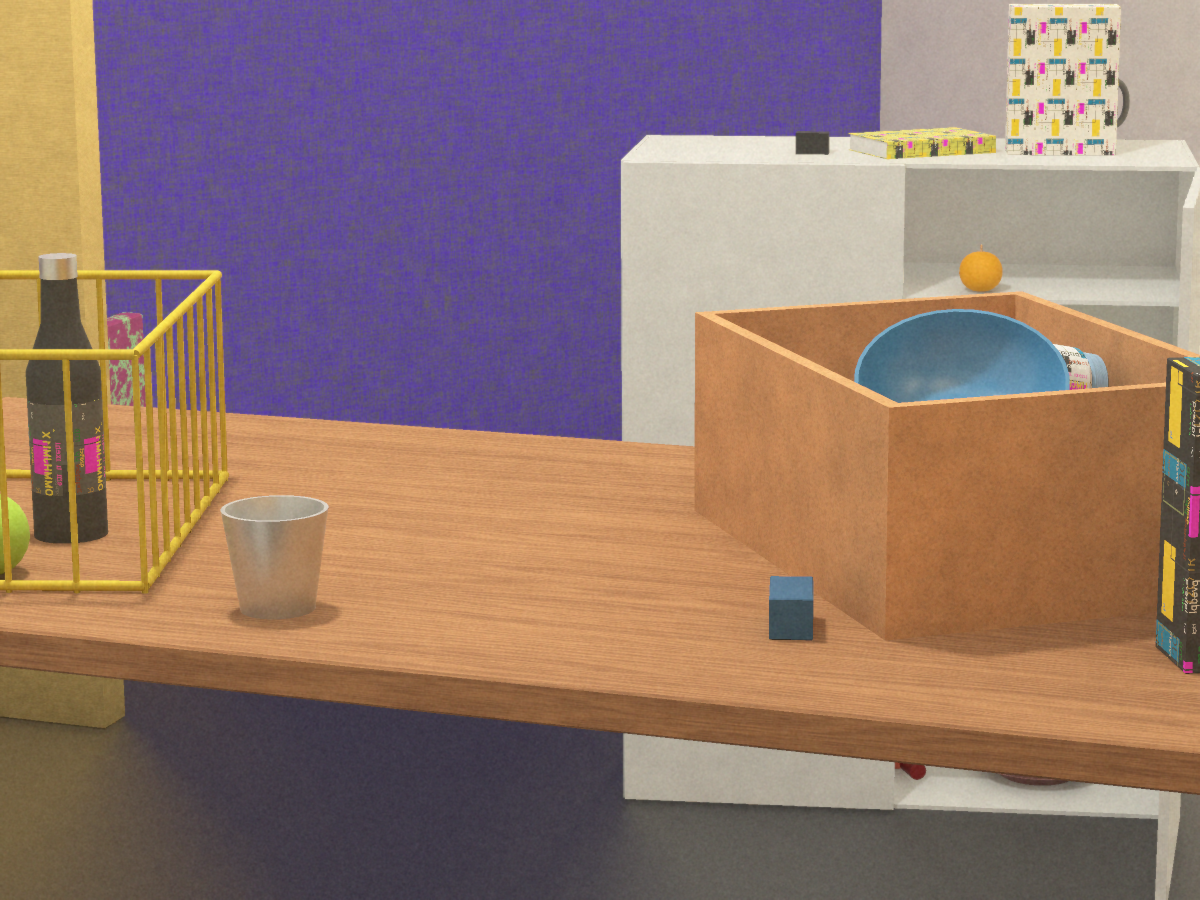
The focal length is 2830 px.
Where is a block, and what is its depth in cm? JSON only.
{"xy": [791, 608], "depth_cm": 201.6}
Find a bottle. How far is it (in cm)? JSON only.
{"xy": [51, 415], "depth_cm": 227.3}
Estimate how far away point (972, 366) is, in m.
2.151
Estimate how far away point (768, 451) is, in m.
2.213
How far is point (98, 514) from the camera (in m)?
2.306
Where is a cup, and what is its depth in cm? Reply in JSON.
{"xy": [275, 553], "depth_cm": 206.1}
